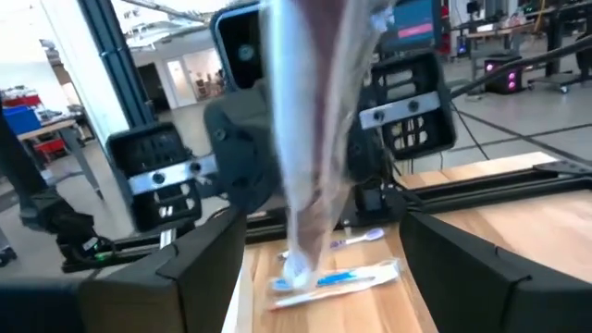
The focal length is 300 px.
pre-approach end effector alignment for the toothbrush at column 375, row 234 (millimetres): right 125 and down 234
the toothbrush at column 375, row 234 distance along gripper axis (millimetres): 347
